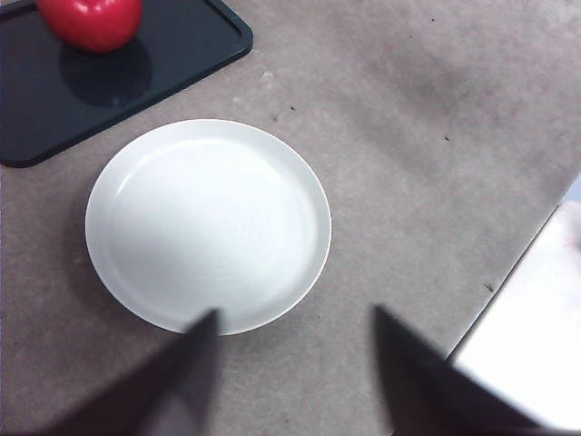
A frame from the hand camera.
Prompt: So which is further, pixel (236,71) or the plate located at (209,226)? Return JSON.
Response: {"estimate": "pixel (236,71)"}

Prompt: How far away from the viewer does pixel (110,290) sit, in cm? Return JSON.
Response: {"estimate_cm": 28.2}

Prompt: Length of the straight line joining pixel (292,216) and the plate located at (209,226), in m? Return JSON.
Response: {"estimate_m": 0.071}

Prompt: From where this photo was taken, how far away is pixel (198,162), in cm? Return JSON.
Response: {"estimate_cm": 35.8}

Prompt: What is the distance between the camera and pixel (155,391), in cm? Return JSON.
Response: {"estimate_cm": 7.8}

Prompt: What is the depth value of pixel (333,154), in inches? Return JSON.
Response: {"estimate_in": 15.7}

